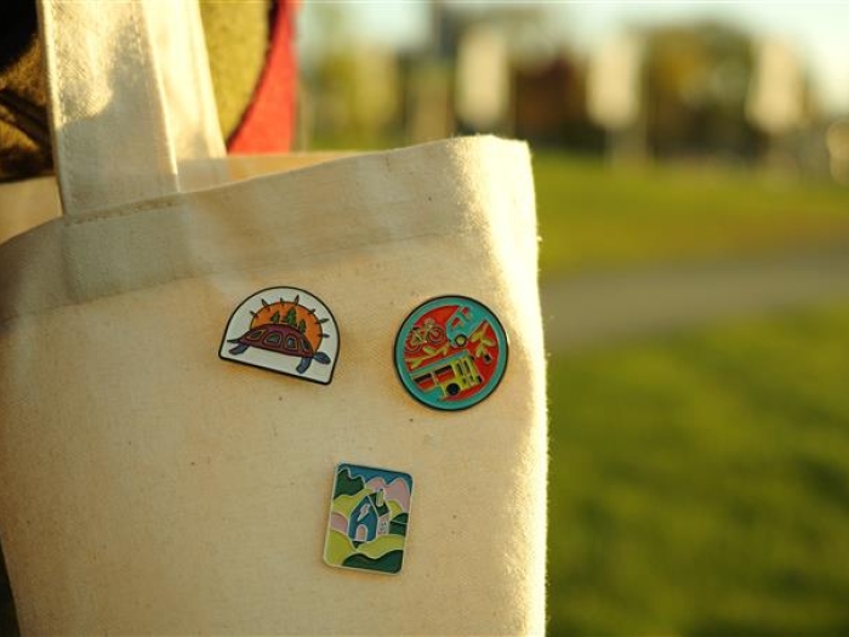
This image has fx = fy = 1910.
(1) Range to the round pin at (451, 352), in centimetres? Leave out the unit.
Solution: 51.7
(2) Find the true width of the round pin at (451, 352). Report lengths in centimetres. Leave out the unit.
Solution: 3.1
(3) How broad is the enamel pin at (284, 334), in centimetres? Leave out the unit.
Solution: 3.1
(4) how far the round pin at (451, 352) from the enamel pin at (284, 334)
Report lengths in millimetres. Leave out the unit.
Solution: 46
